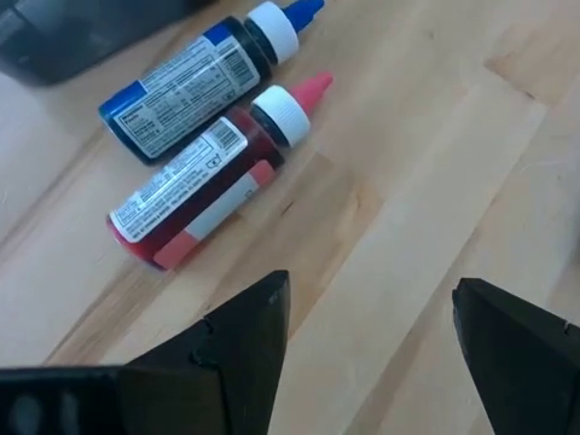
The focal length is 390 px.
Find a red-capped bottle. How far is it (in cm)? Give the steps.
Position in the image: (227, 164)
Edge pixels: (130, 251), (330, 76)
Apparent size = √((330 - 130)² + (251 - 76)²) = 266 px
Actual size ≈ 12.0 cm
Depth = focal length × actual size / apparent size = 390 × 12.0 / 266 = 17.6 cm
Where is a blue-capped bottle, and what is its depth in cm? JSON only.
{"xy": [157, 114], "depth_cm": 17.1}
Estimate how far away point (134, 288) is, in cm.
18.7
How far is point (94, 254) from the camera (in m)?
0.190
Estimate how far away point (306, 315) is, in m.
0.185
